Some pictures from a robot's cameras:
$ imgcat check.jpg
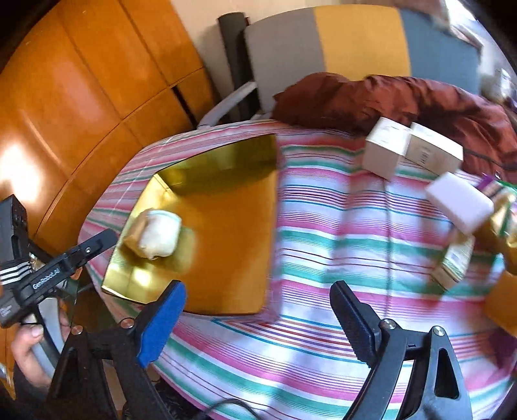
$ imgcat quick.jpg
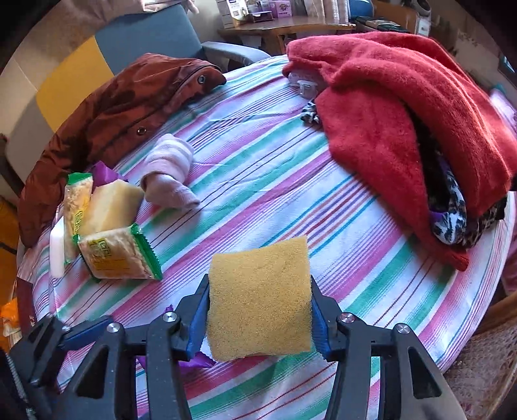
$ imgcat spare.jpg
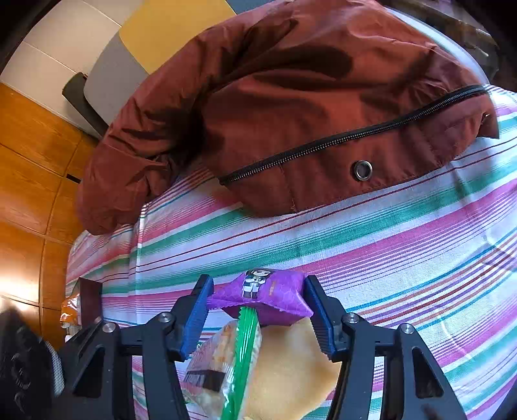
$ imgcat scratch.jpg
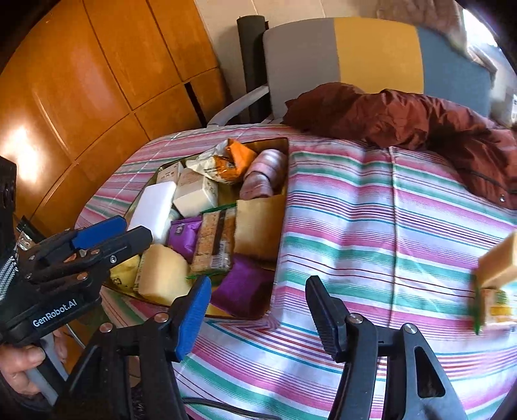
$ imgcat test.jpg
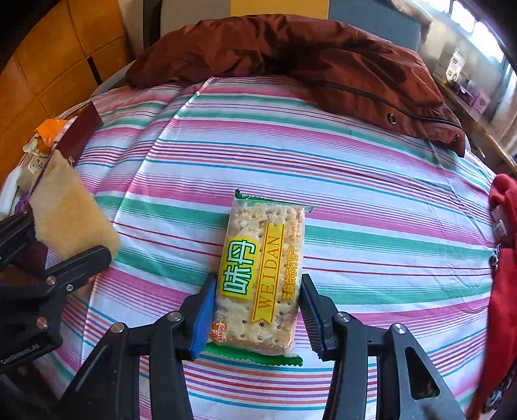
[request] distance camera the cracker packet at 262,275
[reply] 10.7cm
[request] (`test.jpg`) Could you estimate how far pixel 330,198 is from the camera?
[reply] 15.5cm
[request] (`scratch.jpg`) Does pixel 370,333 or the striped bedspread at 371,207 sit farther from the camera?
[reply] the striped bedspread at 371,207
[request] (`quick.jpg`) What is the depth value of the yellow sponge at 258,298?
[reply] 9.8cm
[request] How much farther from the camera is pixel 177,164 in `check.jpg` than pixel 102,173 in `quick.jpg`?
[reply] 18.0cm
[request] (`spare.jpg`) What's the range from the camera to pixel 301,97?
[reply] 11.3cm
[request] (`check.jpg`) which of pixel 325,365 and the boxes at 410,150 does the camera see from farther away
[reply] the boxes at 410,150
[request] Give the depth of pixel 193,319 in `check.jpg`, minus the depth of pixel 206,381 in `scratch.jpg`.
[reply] 6.2cm
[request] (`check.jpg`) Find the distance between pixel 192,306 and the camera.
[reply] 23.0cm
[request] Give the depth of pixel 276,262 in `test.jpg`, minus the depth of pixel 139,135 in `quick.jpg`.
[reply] -14.0cm
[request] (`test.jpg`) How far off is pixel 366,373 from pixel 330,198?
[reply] 13.4cm
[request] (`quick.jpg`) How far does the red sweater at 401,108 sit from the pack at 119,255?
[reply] 27.0cm
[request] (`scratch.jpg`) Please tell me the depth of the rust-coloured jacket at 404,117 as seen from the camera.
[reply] 23.2cm
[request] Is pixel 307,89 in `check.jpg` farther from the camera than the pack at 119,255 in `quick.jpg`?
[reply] yes
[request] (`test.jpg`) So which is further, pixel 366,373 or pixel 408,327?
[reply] pixel 408,327
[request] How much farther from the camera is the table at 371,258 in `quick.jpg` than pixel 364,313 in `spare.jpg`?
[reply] 2.5cm
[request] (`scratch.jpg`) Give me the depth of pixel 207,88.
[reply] 106.9cm
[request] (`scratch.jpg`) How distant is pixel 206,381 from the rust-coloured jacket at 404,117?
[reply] 46.7cm
